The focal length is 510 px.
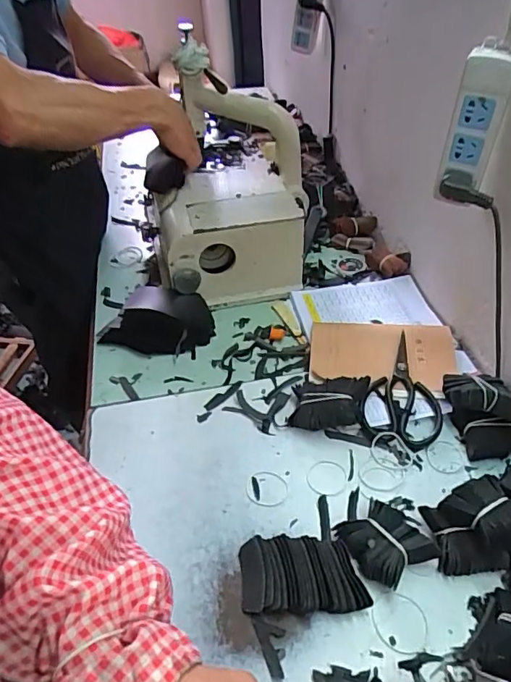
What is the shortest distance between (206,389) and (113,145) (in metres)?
0.805

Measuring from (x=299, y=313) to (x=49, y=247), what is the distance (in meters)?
0.450

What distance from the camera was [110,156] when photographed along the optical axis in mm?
1231

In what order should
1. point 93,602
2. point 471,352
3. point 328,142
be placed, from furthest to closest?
point 328,142
point 471,352
point 93,602

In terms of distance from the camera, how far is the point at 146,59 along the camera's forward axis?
246.3 centimetres

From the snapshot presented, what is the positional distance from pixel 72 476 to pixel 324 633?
11.97 inches

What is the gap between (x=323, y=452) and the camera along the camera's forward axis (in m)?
0.635

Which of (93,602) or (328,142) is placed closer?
(93,602)

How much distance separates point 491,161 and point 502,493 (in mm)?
369

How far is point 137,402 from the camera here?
2.294 feet

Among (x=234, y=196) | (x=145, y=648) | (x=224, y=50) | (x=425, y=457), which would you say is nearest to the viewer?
(x=145, y=648)

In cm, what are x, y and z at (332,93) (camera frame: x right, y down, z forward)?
(16.4, -52.6, 107.8)

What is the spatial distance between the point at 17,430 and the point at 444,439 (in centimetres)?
49.8

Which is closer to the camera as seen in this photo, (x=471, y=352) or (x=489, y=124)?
(x=489, y=124)

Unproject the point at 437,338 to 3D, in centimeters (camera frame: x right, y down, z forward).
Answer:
(26.3, -0.4, 73.5)

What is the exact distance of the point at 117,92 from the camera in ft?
2.088

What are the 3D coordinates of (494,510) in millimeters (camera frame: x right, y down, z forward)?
(239, 169, 508)

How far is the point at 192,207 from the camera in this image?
31.46 inches

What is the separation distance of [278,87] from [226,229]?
81.8 cm

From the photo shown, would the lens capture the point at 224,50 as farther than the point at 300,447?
Yes

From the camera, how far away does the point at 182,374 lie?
74.1cm

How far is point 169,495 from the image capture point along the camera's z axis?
601 millimetres

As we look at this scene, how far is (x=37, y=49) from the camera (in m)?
0.719
